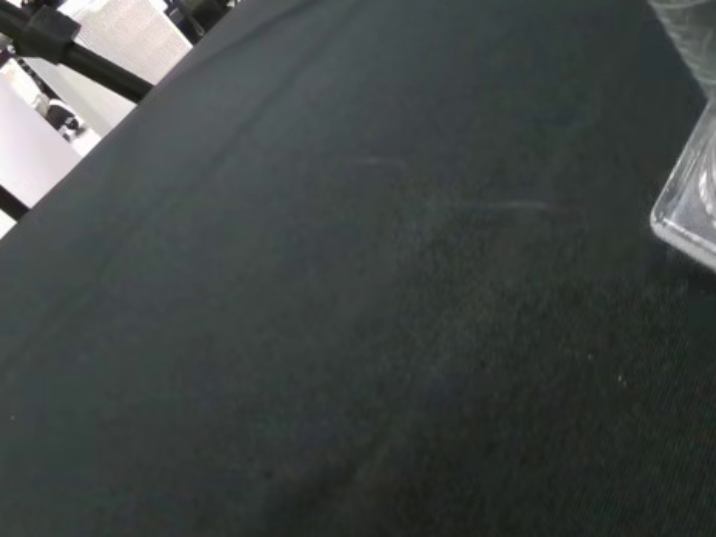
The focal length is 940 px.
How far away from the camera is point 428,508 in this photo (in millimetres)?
160

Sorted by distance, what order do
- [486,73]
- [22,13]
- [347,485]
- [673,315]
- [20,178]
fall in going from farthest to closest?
[20,178] → [22,13] → [486,73] → [347,485] → [673,315]

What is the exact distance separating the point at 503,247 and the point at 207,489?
0.09m

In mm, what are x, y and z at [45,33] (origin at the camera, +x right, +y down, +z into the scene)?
(-233, -177, 719)

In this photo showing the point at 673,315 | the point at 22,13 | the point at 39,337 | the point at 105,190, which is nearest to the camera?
the point at 673,315

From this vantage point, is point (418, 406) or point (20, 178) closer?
point (418, 406)

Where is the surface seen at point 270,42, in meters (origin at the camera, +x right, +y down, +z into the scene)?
(-0.052, -0.135, 0.562)

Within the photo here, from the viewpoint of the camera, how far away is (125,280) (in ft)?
1.25

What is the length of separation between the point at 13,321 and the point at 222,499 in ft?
0.89

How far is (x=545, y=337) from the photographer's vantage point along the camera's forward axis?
175 mm

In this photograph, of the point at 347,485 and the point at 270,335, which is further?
the point at 270,335

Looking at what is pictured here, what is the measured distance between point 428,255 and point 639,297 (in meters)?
0.07

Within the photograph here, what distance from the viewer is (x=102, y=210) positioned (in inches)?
19.85

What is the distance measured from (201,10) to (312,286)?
332.3 cm

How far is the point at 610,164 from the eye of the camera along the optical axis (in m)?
0.21

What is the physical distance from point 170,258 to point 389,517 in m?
0.22

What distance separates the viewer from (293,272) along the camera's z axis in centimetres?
27.5

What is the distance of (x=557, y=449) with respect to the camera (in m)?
0.15

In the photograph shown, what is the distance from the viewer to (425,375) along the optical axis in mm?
191

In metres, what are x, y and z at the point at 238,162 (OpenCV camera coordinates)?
(-0.051, -0.045, 0.405)

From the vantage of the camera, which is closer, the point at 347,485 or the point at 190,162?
the point at 347,485

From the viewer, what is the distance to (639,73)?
22.9 centimetres

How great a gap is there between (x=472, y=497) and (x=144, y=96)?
63.8cm
